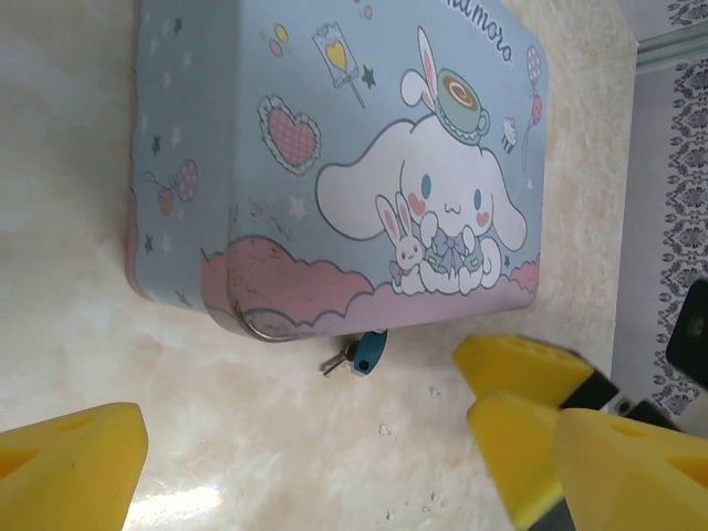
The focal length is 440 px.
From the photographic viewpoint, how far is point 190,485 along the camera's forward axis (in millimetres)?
170

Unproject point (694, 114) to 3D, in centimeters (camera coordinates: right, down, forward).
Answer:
(51.8, -23.1, 64.2)

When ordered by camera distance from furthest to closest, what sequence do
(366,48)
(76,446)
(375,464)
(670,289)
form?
(670,289), (375,464), (366,48), (76,446)

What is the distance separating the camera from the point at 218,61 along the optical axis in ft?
0.340

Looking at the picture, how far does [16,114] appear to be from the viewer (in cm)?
12.7

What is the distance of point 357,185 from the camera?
122 millimetres

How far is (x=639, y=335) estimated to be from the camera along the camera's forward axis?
25.19 inches

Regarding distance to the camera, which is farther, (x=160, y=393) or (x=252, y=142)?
(x=160, y=393)

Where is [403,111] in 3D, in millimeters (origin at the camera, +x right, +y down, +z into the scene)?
(18, -49, 135)

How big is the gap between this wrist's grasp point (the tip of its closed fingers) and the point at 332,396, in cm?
13.3

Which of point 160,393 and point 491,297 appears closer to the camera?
point 160,393

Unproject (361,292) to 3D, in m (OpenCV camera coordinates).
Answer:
(0.004, 0.007, 0.125)

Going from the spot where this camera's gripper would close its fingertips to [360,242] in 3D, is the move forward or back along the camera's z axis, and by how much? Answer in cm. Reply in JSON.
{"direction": "forward", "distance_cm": 3.0}

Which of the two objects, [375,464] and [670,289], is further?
[670,289]

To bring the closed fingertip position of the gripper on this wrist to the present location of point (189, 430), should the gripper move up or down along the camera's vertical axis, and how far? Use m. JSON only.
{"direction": "down", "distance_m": 0.029}

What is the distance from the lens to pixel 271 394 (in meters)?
0.196

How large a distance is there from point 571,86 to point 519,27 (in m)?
0.320

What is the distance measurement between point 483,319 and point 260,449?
205 millimetres

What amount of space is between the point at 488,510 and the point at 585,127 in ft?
1.348

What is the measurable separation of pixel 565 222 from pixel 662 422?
0.310 metres

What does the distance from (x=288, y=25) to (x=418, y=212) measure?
67 mm

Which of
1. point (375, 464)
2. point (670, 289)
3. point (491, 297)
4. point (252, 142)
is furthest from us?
point (670, 289)

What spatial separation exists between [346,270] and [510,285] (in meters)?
0.102

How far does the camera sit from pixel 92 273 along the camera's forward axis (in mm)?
143

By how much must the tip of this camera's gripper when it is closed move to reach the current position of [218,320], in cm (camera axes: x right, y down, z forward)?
(-3.3, -2.2, 1.5)

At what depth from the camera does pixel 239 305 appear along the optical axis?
0.099 meters

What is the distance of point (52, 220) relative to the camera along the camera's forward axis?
0.441 ft
